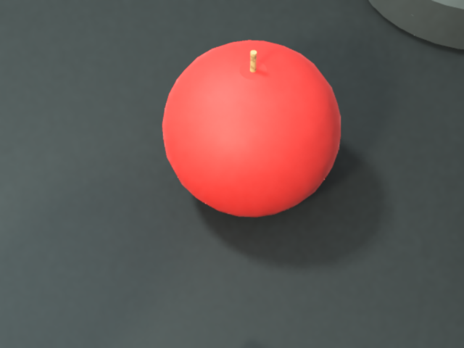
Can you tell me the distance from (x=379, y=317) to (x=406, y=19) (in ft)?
0.588

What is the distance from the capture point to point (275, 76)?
1.253ft

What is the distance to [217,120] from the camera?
1.232 ft

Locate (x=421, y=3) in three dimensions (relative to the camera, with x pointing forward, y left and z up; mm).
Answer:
(480, -99, 89)

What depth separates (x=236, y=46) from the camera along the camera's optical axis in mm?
397

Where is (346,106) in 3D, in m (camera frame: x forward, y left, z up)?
(0.470, -0.059, 0.034)

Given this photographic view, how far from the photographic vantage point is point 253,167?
37.6 centimetres

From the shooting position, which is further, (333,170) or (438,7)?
(438,7)

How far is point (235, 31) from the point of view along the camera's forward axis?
0.506m

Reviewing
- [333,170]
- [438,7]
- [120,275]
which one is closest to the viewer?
[120,275]

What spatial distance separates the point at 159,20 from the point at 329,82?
104mm

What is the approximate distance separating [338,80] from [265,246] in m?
0.112

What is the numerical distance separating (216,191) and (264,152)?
1.16 inches

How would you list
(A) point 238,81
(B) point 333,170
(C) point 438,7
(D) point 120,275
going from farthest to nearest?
(C) point 438,7 → (B) point 333,170 → (D) point 120,275 → (A) point 238,81

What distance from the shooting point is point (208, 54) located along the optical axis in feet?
1.309

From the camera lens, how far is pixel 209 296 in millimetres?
399

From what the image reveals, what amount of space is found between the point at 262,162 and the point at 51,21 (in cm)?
19.4

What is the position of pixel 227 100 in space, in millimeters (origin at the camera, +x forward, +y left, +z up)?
(376, 2, 30)

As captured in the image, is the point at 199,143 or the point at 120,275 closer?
the point at 199,143

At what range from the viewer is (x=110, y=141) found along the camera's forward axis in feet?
1.495

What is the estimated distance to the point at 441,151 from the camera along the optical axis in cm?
45.1

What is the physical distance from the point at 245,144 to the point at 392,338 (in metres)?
0.103
